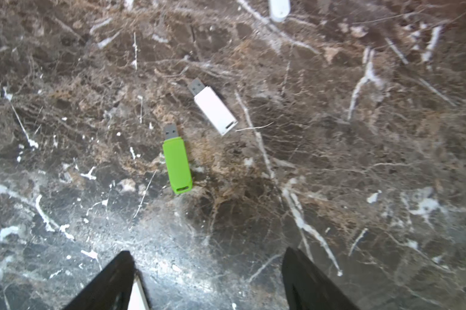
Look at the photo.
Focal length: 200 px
As viewed by the camera, the gripper fingers sit, relative to the green cover at 173,146, on the right.
The answer for where the green cover at 173,146 is vertically in the image relative to the white usb drive at 207,99 is down.
